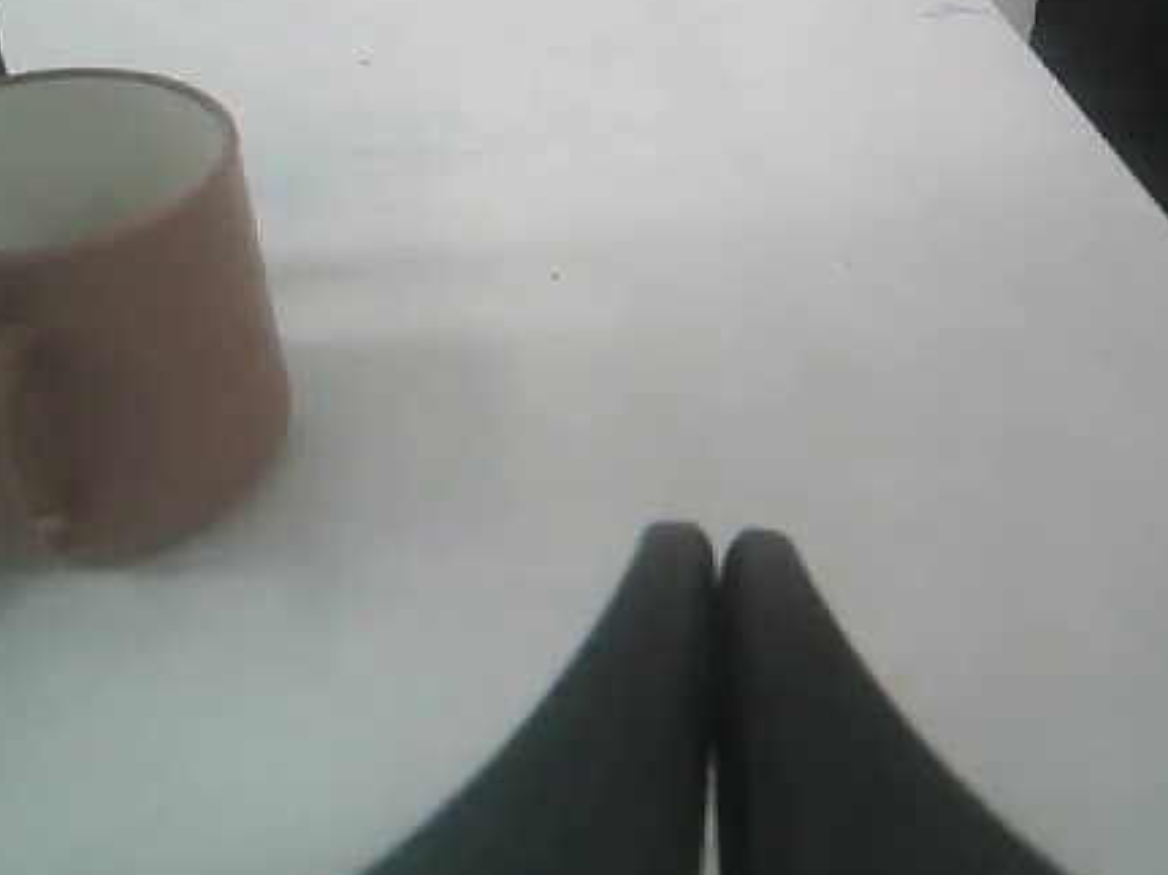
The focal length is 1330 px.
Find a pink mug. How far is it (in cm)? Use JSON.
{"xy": [77, 310], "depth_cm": 28.5}
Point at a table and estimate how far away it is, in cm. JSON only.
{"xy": [746, 166], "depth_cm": 50.9}
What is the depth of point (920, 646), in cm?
32.4
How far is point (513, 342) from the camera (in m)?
0.413
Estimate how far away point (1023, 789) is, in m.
0.294
